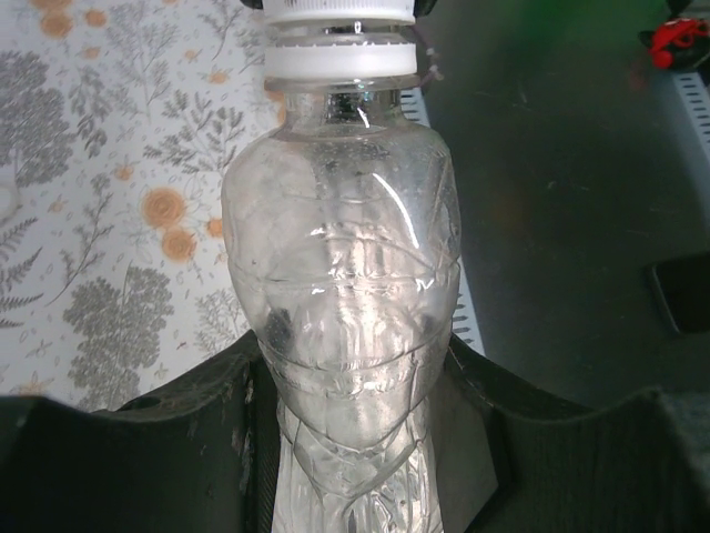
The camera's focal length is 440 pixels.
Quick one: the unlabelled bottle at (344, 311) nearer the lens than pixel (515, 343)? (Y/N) Y
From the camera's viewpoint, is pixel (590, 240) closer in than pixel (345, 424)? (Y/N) N
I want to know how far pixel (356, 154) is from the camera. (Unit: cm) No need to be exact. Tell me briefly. That's 8 cm.
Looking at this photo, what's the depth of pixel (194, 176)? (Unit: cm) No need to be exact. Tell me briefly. 42 cm.
